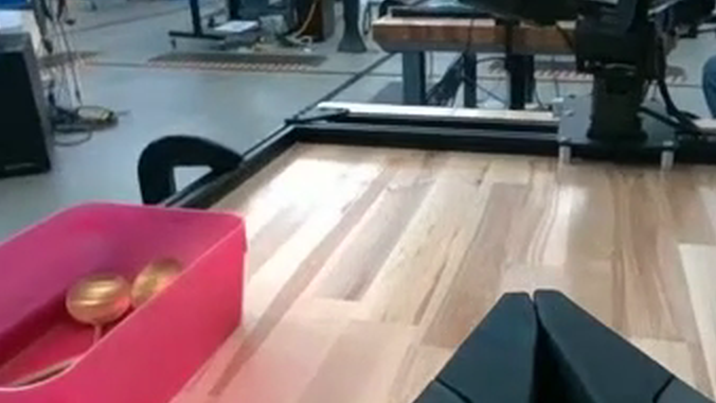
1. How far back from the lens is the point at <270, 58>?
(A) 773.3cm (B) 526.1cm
B
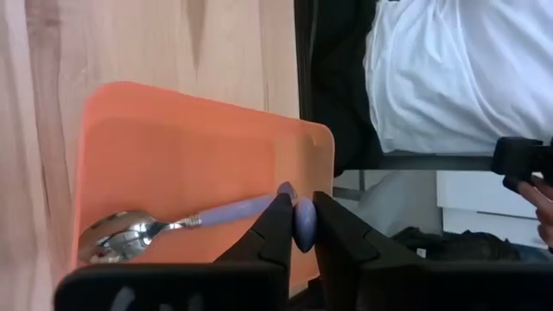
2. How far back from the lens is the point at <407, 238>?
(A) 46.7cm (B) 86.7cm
A
